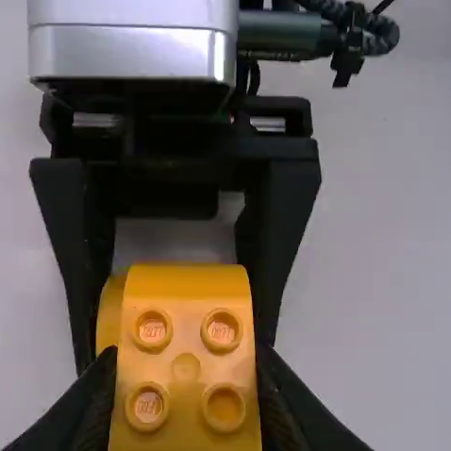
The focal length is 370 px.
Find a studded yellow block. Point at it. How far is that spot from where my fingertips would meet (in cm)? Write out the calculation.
Where the fingertips would meet: pixel (187, 363), depth ≈ 9.5 cm
Studded yellow block: pixel (178, 321), depth ≈ 8.8 cm
Ahead = object depth − fingertip depth = 8.8 − 9.5 = -0.7 cm
Right of the fingertips ≈ -0.2 cm
Down from the fingertips ≈ -1.3 cm
Distance = √(ahead² + right² + down²) = √((-0.7)² + (-0.2)² + (-1.3)²) = 1.5 cm
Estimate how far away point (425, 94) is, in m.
0.267
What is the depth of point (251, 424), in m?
0.079
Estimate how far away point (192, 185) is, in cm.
17.1
